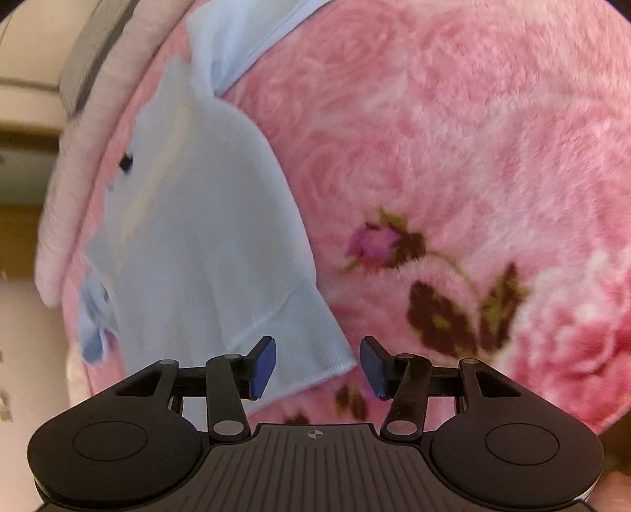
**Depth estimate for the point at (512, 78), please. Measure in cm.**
10 cm

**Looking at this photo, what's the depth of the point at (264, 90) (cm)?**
21 cm

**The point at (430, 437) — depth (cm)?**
5 cm

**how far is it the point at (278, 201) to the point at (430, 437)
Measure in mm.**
166 mm

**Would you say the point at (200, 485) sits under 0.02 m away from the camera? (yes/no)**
No

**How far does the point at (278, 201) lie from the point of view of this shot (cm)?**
19 cm

